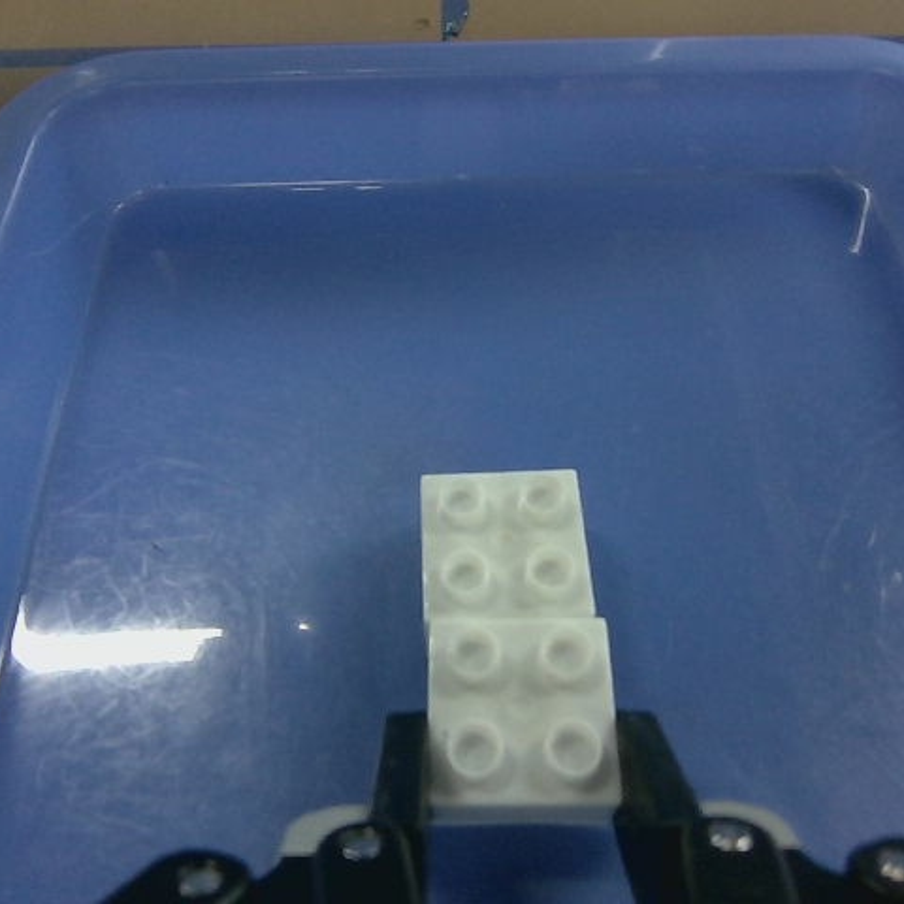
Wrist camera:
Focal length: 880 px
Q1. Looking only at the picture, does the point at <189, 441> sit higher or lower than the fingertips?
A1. higher

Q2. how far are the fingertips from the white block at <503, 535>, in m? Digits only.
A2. 0.043

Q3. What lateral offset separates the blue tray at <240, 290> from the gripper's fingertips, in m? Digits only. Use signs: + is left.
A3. +0.070

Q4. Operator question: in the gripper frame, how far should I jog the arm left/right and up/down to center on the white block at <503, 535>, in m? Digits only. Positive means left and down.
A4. +0.002, -0.040

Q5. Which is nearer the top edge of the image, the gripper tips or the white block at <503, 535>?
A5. the white block at <503, 535>

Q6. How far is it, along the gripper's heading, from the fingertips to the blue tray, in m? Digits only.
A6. 0.084

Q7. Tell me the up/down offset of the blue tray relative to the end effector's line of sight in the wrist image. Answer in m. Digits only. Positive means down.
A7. -0.092

